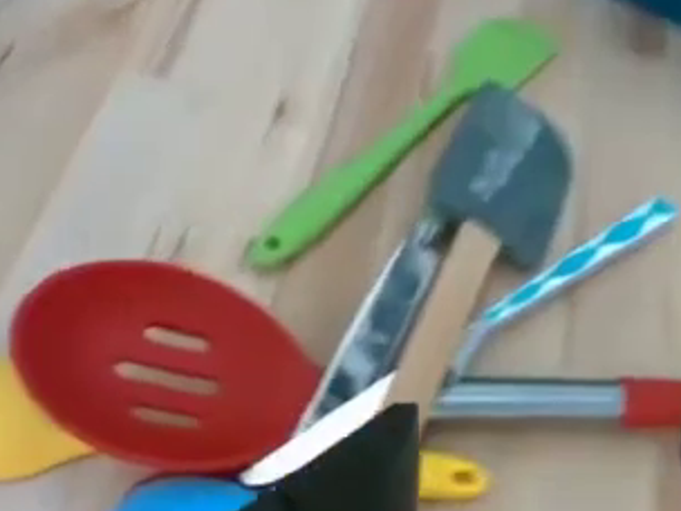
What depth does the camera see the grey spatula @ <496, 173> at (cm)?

31.5 cm.

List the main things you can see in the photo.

Red slotted spoon, green spatula, grey spatula, metal blade-like utensil, blue-and-white patterned stick, yellow and blue utensils, wooden surface

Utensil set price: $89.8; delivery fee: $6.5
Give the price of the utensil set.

$89.8

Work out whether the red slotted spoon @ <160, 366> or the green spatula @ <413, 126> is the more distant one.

The green spatula.

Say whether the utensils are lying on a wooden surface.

Yes, the utensils are lying on a light wooden surface.

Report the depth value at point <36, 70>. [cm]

35.5 cm.

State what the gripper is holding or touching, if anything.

Unclear; a black part overlaps the utensil pile

